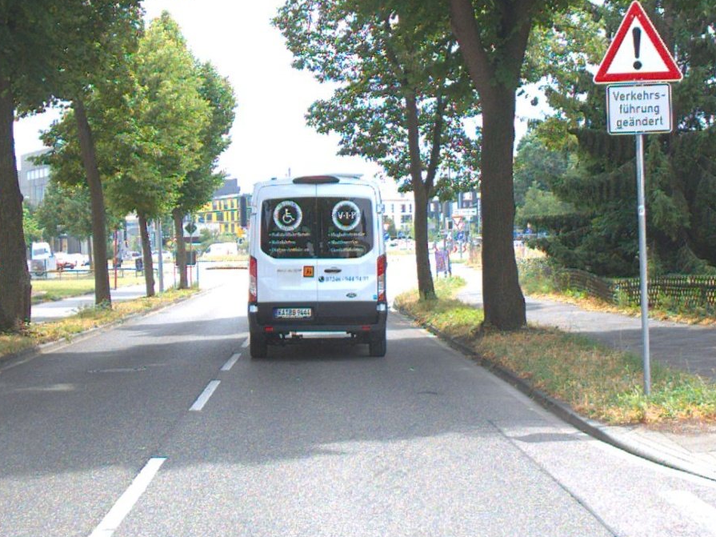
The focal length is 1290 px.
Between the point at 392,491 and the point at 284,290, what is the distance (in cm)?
937

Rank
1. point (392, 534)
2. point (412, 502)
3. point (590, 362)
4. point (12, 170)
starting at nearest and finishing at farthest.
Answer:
point (392, 534)
point (412, 502)
point (590, 362)
point (12, 170)

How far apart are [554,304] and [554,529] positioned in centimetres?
2446

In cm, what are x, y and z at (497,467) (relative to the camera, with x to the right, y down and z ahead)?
(99, 135, 924)

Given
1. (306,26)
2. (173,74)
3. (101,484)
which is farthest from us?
(173,74)

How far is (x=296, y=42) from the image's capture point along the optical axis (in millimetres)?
33386

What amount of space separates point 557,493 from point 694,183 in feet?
125

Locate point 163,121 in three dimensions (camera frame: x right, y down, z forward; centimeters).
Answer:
(-646, -466, 4276)

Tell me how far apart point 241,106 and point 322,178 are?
37.6 meters

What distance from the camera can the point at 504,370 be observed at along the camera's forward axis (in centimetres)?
1600

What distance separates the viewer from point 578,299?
30.8 meters

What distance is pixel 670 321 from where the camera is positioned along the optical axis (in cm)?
2280

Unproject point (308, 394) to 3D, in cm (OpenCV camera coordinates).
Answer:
(-55, 133, 1429)

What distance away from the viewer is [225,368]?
1760 centimetres

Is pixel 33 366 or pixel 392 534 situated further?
pixel 33 366

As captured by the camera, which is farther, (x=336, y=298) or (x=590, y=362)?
(x=336, y=298)

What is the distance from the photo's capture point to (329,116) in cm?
3402

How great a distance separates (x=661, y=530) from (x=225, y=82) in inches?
1917

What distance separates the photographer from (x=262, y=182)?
1776 cm

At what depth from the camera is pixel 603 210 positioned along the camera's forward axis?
146 feet

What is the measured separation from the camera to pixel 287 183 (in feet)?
58.2

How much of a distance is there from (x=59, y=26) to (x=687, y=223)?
86.5 feet
